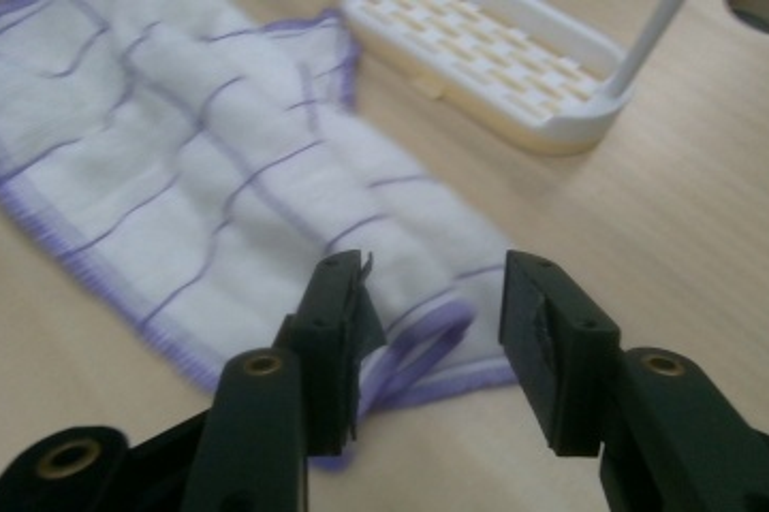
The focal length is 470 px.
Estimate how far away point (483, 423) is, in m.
0.17
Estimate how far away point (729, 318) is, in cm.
19.0
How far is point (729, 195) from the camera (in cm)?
21.8
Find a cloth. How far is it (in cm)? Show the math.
Pixel: (165, 144)
Opposite edges: (3, 206), (464, 206)
Apparent span = 464 - 3 = 461 px
Actual span ≈ 20.0 cm
Depth = focal length × actual span / apparent span = 470 × 20.0 / 461 = 20.4 cm
